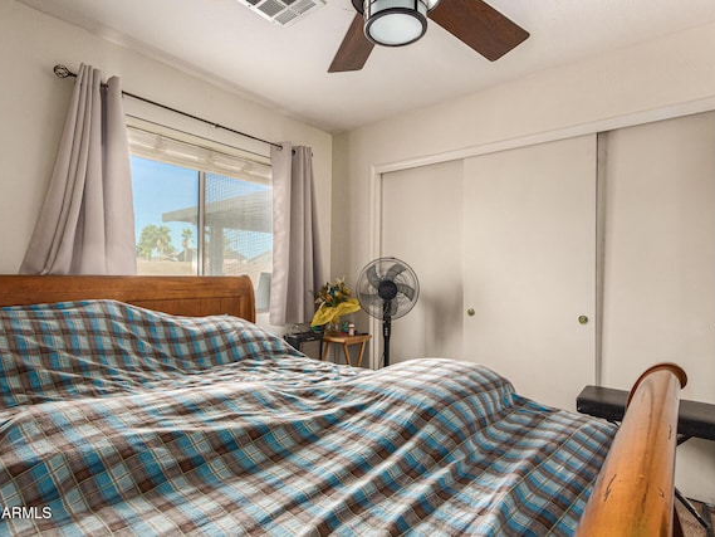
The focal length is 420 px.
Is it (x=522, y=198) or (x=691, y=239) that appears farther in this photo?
(x=522, y=198)

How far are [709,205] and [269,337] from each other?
2305 mm

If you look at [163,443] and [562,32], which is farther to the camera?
[562,32]

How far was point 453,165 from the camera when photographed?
3039mm

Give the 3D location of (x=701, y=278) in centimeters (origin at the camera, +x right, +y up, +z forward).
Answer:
(173, -5, 208)

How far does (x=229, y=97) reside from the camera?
2.84m

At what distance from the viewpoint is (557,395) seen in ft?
8.14

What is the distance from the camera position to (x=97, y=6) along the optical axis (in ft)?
6.58

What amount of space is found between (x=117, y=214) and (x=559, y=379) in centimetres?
262

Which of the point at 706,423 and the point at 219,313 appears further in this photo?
the point at 219,313

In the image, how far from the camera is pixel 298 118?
10.9 ft

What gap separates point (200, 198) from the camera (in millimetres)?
2764

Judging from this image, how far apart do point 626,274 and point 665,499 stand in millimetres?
2212

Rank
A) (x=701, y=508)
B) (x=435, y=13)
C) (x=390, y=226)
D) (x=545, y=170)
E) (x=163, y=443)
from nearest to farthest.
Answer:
(x=163, y=443) → (x=435, y=13) → (x=701, y=508) → (x=545, y=170) → (x=390, y=226)

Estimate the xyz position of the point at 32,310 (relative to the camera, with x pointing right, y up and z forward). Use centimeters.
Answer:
(-129, -16, 169)

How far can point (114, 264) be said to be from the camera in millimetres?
2172

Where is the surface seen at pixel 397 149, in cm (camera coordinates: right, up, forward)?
(31, 93, 325)

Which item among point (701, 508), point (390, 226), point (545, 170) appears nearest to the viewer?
point (701, 508)

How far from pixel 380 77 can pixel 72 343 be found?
2.19 m

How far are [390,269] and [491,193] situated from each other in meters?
0.85

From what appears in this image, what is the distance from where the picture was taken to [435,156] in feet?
9.98

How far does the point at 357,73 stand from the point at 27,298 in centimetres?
210

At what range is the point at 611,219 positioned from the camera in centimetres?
236
